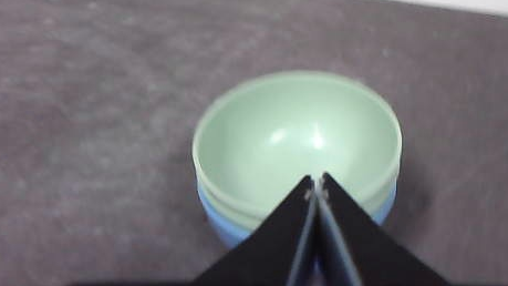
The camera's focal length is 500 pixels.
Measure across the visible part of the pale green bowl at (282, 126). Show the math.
Physical size ≈ 13.2 cm
Edges: (194, 161), (399, 133)
Size in pixels = √((399 - 194)² + (161 - 133)²) = 207 px
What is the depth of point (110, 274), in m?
0.329
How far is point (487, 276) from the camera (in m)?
0.341
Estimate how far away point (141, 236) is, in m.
0.357
